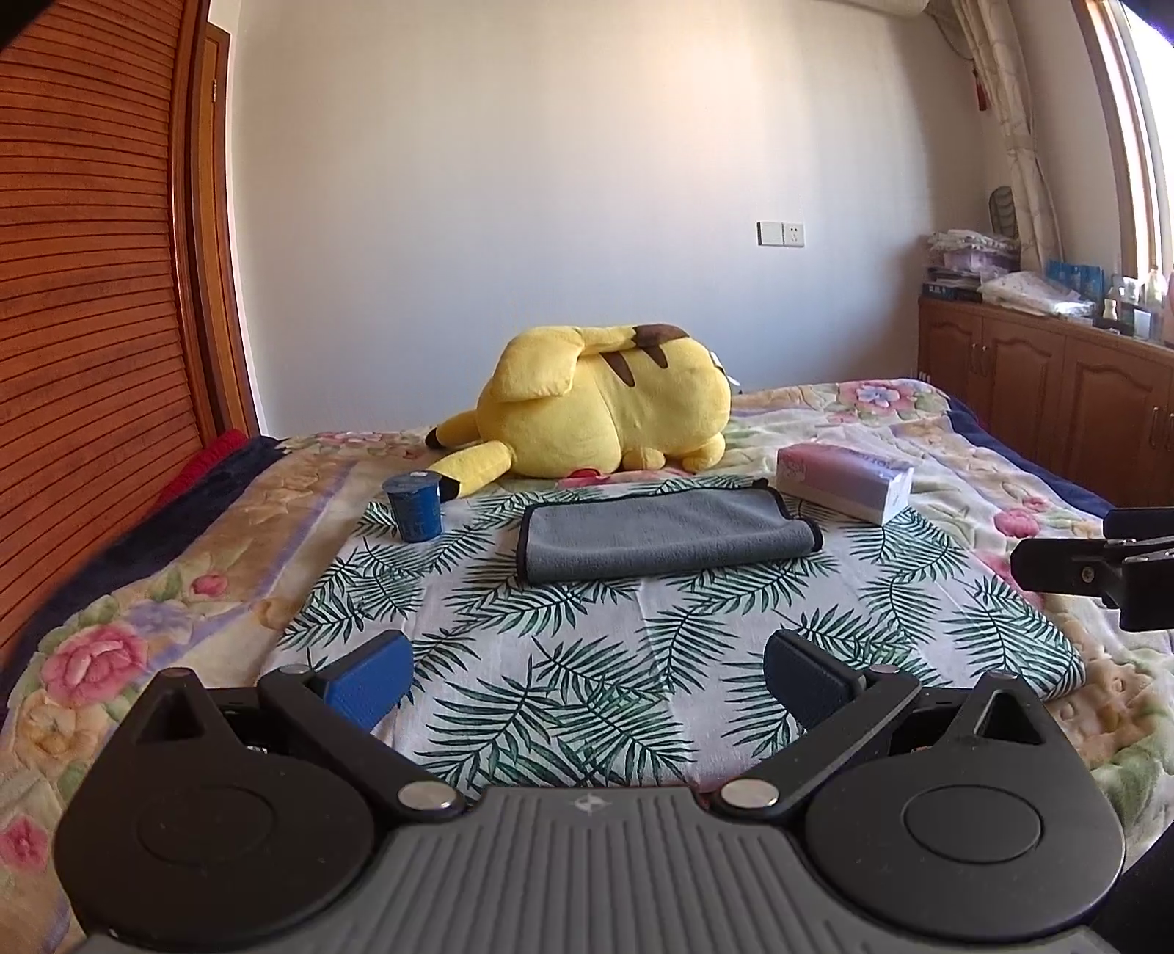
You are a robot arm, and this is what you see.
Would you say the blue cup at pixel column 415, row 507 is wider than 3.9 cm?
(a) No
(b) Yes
b
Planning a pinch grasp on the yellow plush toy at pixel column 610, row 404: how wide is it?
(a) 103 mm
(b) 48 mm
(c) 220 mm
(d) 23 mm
c
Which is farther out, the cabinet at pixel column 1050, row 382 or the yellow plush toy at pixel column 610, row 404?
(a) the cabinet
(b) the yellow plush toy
a
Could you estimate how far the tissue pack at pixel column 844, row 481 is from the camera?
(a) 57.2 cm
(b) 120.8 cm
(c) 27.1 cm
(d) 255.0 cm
a
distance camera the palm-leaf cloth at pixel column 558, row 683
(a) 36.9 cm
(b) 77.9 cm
a
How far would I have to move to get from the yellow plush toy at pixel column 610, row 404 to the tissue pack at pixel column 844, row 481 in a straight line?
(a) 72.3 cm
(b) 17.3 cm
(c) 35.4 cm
c
